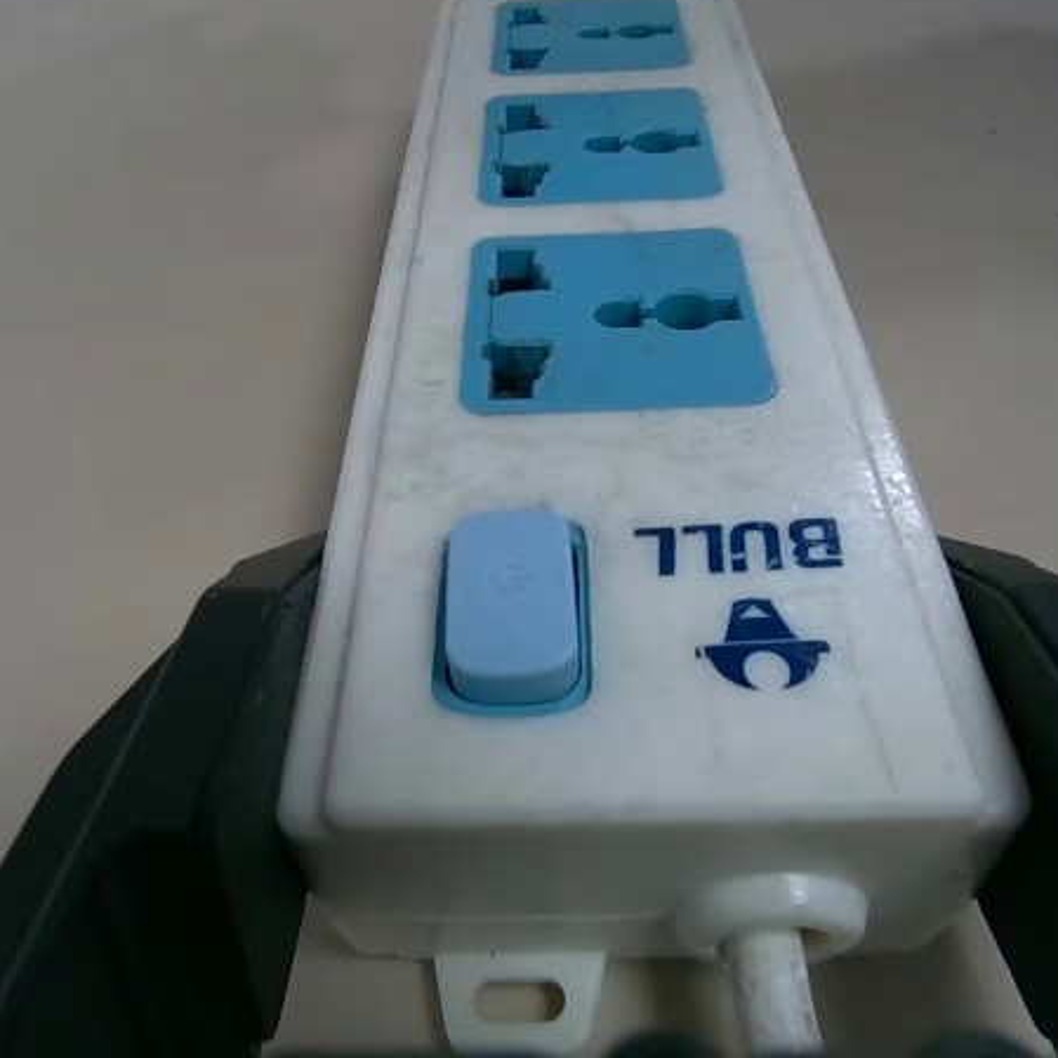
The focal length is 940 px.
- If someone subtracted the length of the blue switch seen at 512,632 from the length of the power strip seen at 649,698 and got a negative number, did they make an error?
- Yes.
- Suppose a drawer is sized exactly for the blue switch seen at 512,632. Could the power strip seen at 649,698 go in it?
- No.
